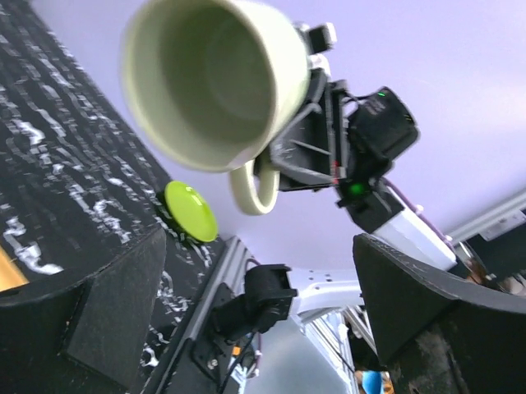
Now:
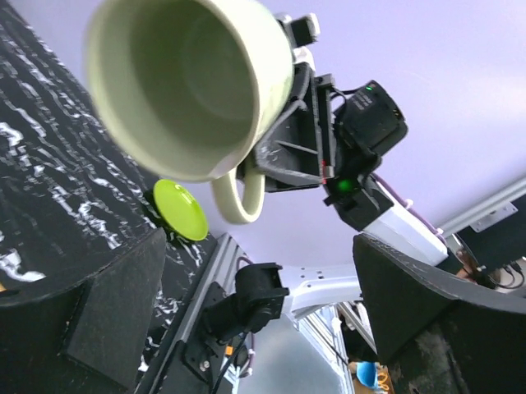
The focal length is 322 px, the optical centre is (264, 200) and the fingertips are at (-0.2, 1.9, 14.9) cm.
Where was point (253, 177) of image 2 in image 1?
[268, 173]
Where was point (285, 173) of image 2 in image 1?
[298, 171]
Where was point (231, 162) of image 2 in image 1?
[248, 154]
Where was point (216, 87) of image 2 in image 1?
[235, 87]
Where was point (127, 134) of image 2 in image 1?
[153, 126]
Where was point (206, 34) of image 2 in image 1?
[230, 37]
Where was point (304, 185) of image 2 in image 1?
[316, 184]
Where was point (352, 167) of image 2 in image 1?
[365, 171]
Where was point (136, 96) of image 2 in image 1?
[161, 93]
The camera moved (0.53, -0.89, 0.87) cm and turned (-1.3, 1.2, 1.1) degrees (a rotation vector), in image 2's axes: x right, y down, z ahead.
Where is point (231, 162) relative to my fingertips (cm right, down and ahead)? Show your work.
Match in image 1: (248, 154)
Lens distortion: small
Without the rotation = (248, 154) rotated by (1.3, -1.2, -1.1) degrees = (240, 147)
Parallax in y = 147 − 162 = -15 px
Pixels from centre = 147 − 200 = -53 px
Depth = (focal length × move down − pixels from centre × move ahead) ÷ parallax = (322 × (-0.89) − (-53) × 0.87) ÷ (-15) = (-286.58 − (-46.11)) ÷ (-15) = -240.47 ÷ (-15) = 16.0 cm
Right of the camera = (x − centre x) × depth ÷ focal length = (231 − 264) × 16.0 ÷ 322 = -1.6 cm
Down from the camera = (y − centre y) × depth ÷ focal length = (162 − 200) × 16.0 ÷ 322 = -1.9 cm
Offset = (right, down, depth) − fingertips = (-1.6, -1.9, 16.0) − (-0.2, 1.9, 14.9) = (-1.4, -3.8, 1.1) cm
Between the fingers? no
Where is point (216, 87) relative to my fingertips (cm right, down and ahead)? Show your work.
Match in image 1: (235, 87)
Lens distortion: small
Without the rotation = (235, 87) rotated by (1.3, -1.2, -1.1) degrees = (226, 79)
Parallax in x = 226 − 216 = 10 px
Pixels from centre = 226 − 264 = -38 px
Depth = (focal length × move right − pixels from centre × move ahead) ÷ parallax = (322 × 0.53 − (-38) × 0.87) ÷ 10 = (170.66 − (-33.06)) ÷ 10 = 203.72 ÷ 10 = 20.4 cm
Right of the camera = (x − centre x) × depth ÷ focal length = (216 − 264) × 20.4 ÷ 322 = -3.0 cm
Down from the camera = (y − centre y) × depth ÷ focal length = (87 − 200) × 20.4 ÷ 322 = -7.2 cm
Offset = (right, down, depth) − fingertips = (-3.0, -7.2, 20.4) − (-0.2, 1.9, 14.9) = (-2.8, -9.1, 5.5) cm
Between the fingers? no
